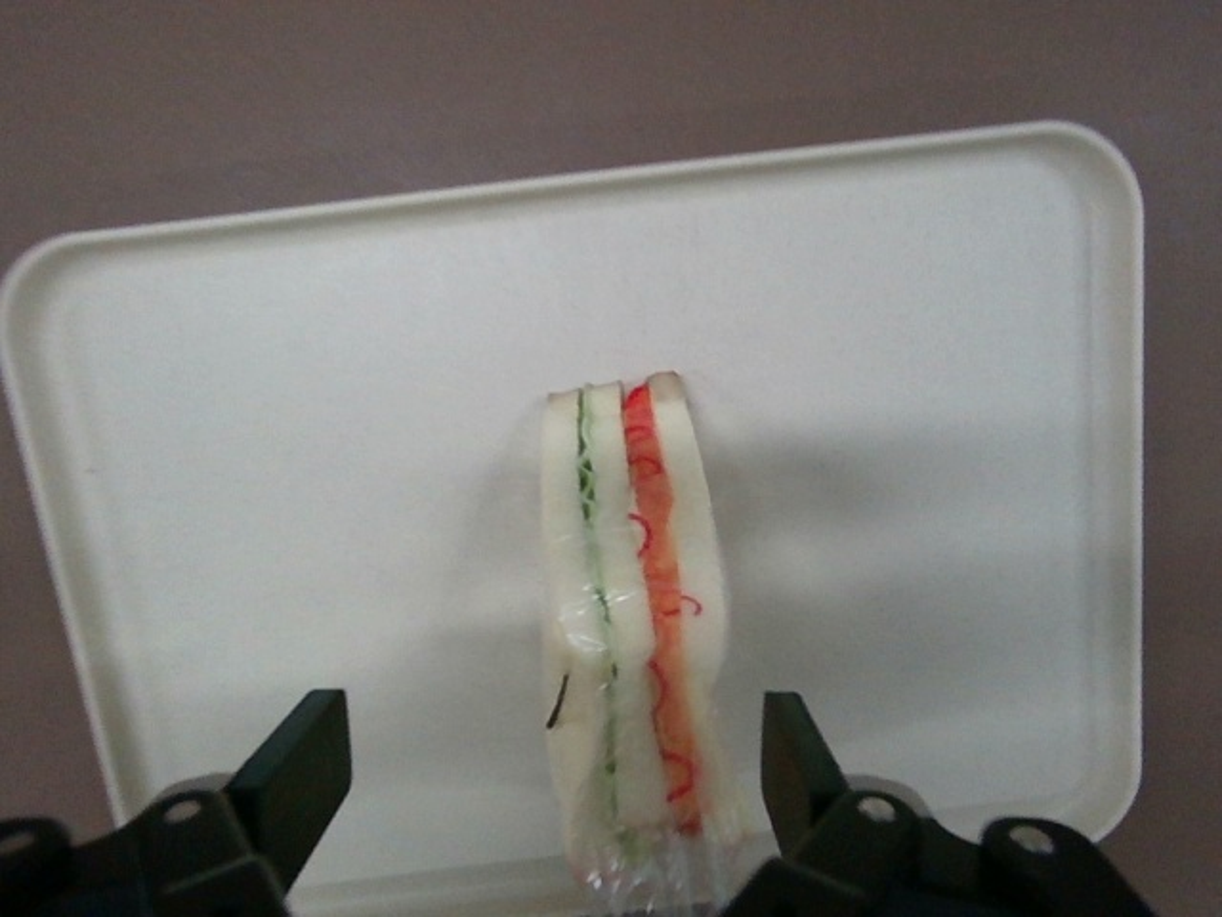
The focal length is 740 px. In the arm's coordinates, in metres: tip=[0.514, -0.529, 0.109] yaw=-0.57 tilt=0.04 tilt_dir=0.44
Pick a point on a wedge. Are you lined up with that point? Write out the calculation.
Wedge: pixel (629, 648)
Where the gripper would land: (569, 626)
Error right in the picture ≈ 0.017 m
Error up in the picture ≈ -0.006 m
Picture right, in the arm's axes = (cos(yaw), sin(yaw)) = (cos(-0.57), sin(-0.57)) = (0.842, -0.540)
Picture up, in the arm's axes = (-sin(yaw), cos(yaw)) = (0.540, 0.842)
Move = error right · picture right + error up · picture up = 0.017 · (0.842, -0.540) + (-0.006) · (0.540, 0.842) = (0.011, -0.014) m
New position = tip + move = (0.514, -0.529) + (0.011, -0.014) = (0.525, -0.543) m
Length of the move = √(0.011² + (-0.014)²) = 0.018 m
Lined up (within 0.02 m)? 0.018 < 0.02, so yes
